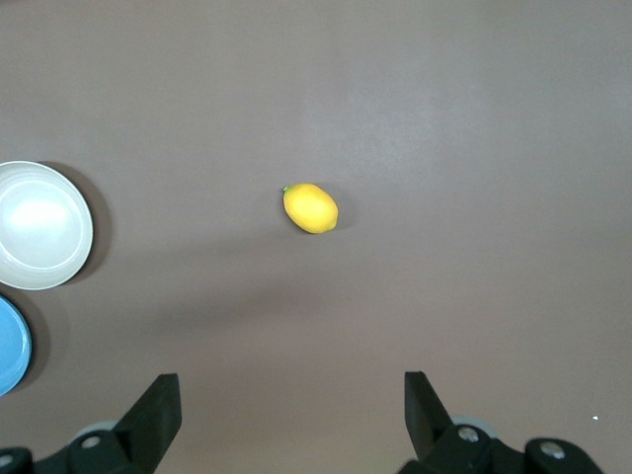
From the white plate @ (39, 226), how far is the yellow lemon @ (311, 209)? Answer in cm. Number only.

42.5

